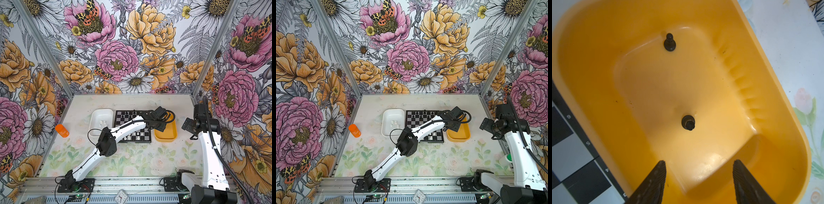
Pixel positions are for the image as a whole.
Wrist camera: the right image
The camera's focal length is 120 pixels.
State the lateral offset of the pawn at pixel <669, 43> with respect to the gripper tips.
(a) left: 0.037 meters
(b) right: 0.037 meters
(a) left: 0.037 meters
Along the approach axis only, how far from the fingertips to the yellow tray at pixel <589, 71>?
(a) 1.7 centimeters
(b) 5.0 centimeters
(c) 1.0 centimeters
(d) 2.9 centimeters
(b) 5.0 centimeters
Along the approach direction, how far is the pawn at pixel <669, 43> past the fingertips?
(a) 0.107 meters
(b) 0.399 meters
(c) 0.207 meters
(a) 0.107 meters
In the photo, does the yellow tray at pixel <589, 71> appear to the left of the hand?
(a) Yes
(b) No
(a) Yes
